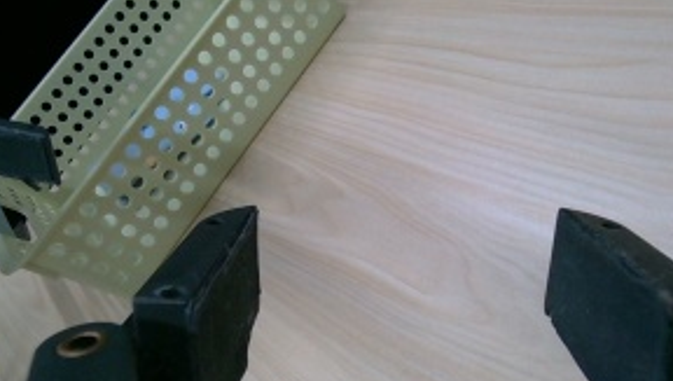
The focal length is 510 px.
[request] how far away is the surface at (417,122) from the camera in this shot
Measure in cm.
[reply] 29.6
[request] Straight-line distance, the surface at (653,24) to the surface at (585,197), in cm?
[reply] 9.8
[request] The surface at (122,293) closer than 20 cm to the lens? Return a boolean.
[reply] false
